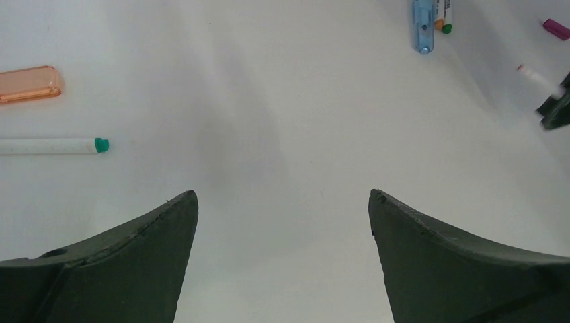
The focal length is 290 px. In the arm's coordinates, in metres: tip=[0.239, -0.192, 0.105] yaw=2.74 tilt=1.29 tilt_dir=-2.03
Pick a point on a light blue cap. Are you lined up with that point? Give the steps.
Light blue cap: at (423, 25)
Going straight down, the gripper lands at: (261, 230)
Offset right in the image ≈ 0.192 m
Offset up in the image ≈ 0.252 m
Image right, in the arm's axes = (cos(yaw), sin(yaw)) = (cos(2.74), sin(2.74)) = (-0.920, 0.391)
Image up, in the arm's axes = (-sin(yaw), cos(yaw)) = (-0.391, -0.920)
Move = offset right × image right + offset up × image up = 0.192 × (-0.920, 0.391) + 0.252 × (-0.391, -0.920) = (-0.275, -0.157) m
Target = tip + move = (0.239, -0.192) + (-0.275, -0.157) = (-0.036, -0.349) m
Length of the move = √((-0.275)² + (-0.157)²) = 0.317 m
Lined up (within 0.02 m)? 0.317 ≥ 0.02, so no
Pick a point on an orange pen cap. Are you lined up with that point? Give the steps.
Orange pen cap: at (28, 83)
Going straight down, the gripper lands at: (261, 230)
Offset right in the image ≈ -0.195 m
Offset up in the image ≈ 0.109 m
Image right, in the arm's axes = (cos(yaw), sin(yaw)) = (cos(2.74), sin(2.74)) = (-0.920, 0.391)
Image up, in the arm's axes = (-sin(yaw), cos(yaw)) = (-0.391, -0.920)
Move = offset right × image right + offset up × image up = -0.195 × (-0.920, 0.391) + 0.109 × (-0.391, -0.920) = (0.137, -0.177) m
Target = tip + move = (0.239, -0.192) + (0.137, -0.177) = (0.376, -0.369) m
Length of the move = √(0.137² + (-0.177)²) = 0.224 m
Lined up (within 0.02 m)? 0.224 ≥ 0.02, so no
